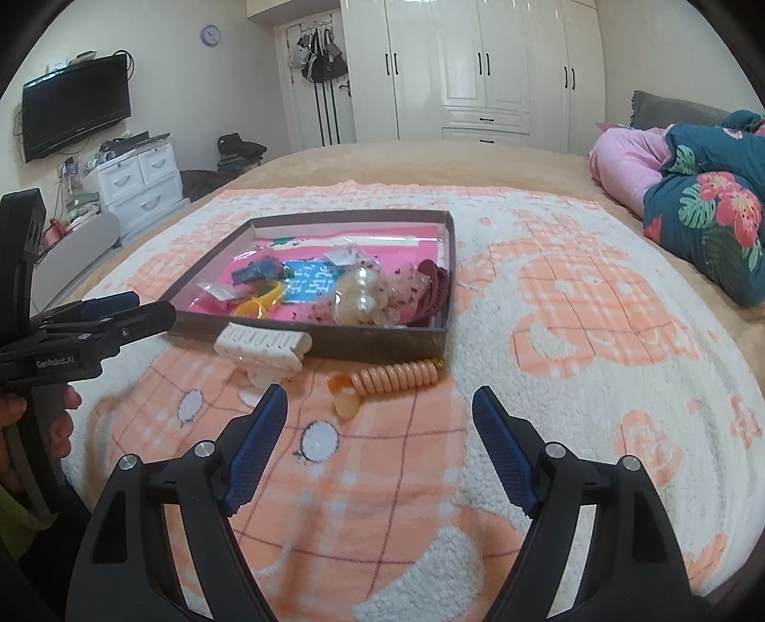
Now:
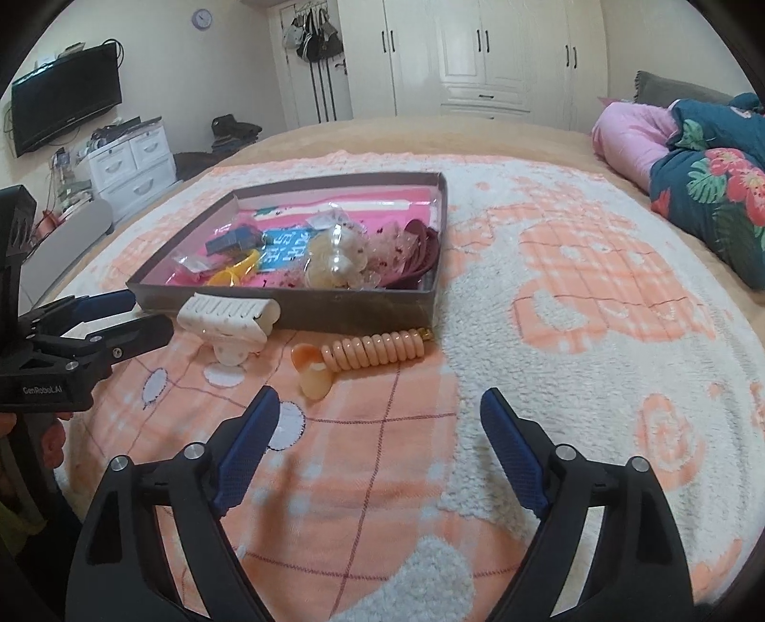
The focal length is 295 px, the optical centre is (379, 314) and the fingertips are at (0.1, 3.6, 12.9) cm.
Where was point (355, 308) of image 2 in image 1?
[380, 342]
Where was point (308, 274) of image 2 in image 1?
[338, 311]
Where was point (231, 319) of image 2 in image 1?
[269, 350]
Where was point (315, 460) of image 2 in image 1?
[350, 469]
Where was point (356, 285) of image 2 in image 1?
[380, 322]
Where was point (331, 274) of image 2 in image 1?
[359, 312]
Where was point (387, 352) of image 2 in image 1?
[407, 379]
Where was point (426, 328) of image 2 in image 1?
[439, 358]
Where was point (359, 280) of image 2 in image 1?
[382, 317]
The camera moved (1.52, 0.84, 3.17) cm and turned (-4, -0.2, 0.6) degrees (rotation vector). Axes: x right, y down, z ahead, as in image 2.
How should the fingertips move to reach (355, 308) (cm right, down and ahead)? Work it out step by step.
In image 1: (380, 342)
Lens distortion: small
Without the rotation = (380, 342) rotated by (4, 0.2, -0.6) degrees = (381, 321)
Parallax in x = 381 - 355 = 26 px
Pixels from centre = 381 - 379 = 2 px
Depth = (focal length × move right - pixels from centre × move ahead) / parallax = (295 × 1.52 - 2 × 3.17) / 26 = (448.4 - 6.34) / 26 = 442.06 / 26 = 17.0 cm
Right of the camera = (x - centre x) × depth / focal length = (355 - 379) × 17.0 / 295 = -1.4 cm
Down from the camera = (y - centre y) × depth / focal length = (308 - 314) × 17.0 / 295 = -0.3 cm
From the fingertips = (right, down, depth) - fingertips = (-1.4, -0.3, 17.0) - (0.1, 3.6, 12.9) = (-1.5, -3.9, 4.1) cm
If I closed now, would that point be between the fingertips? no
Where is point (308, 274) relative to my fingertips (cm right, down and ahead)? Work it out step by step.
In image 1: (338, 311)
Lens distortion: small
Without the rotation = (338, 311) rotated by (4, 0.2, -0.6) degrees = (339, 291)
Parallax in x = 339 - 308 = 31 px
Pixels from centre = 339 - 379 = -40 px
Depth = (focal length × move right - pixels from centre × move ahead) / parallax = (295 × 1.52 - (-40) × 3.17) / 31 = (448.4 - (-126.8)) / 31 = 575.2 / 31 = 18.6 cm
Right of the camera ≈ -4.6 cm
Down from the camera ≈ -2.6 cm
From the fingertips = (right, down, depth) - fingertips = (-4.6, -2.6, 18.6) - (0.1, 3.6, 12.9) = (-4.7, -6.2, 5.7) cm
If I closed now, would that point be between the fingertips? no
